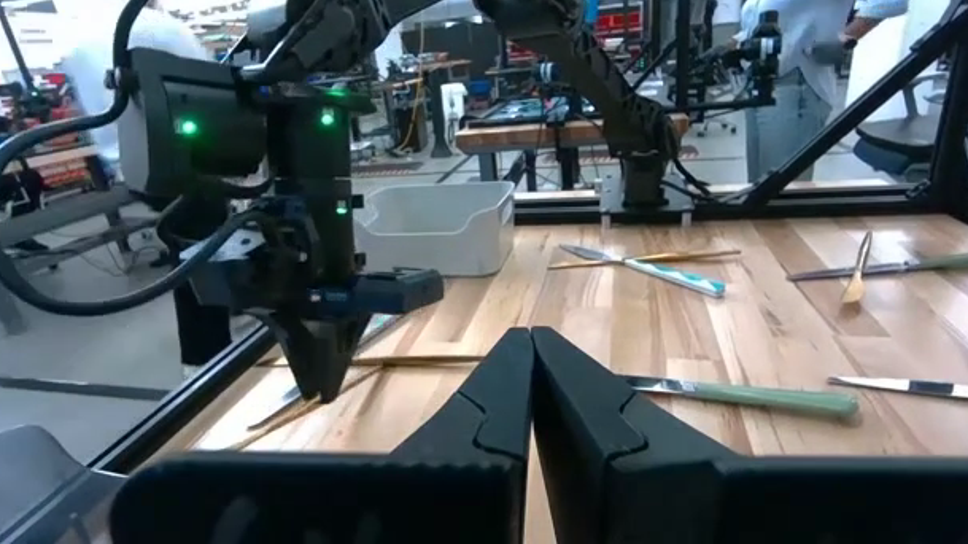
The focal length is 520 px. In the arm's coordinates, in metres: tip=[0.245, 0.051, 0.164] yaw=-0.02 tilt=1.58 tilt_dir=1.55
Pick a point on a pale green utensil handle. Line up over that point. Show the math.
Pale green utensil handle: pixel (822, 403)
Where the gripper would land: below the picture
Gap right in the picture: about 0.189 m
Gap up in the picture: about 0.185 m
Picture right, in the arm's axes = (cos(yaw), sin(yaw)) = (cos(-0.02), sin(-0.02)) = (1.000, -0.020)
Picture up, in the arm's axes = (-sin(yaw), cos(yaw)) = (0.020, 1.000)
Move = gap right * picture right + gap up * picture up = 0.189 * (1.000, -0.020) + 0.185 * (0.020, 1.000) = (0.193, 0.181) m
Goal = tip + move = (0.245, 0.051) + (0.193, 0.181) = (0.438, 0.232) m
Length of the move = sqrt(0.193^2 + 0.181^2) = 0.265 m
Already lined up (within 0.02 m)? 0.265 >= 0.02, so no
